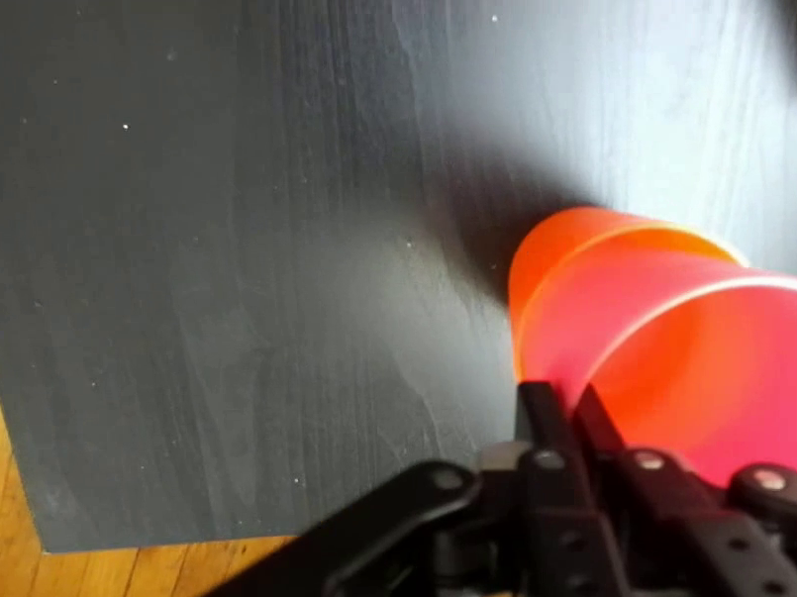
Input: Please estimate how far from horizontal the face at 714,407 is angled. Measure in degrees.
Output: about 78 deg
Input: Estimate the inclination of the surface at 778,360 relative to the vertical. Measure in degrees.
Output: about 8 deg
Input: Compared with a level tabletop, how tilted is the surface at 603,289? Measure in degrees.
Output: about 83 deg
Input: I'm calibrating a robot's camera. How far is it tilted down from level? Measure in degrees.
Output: about 71 deg
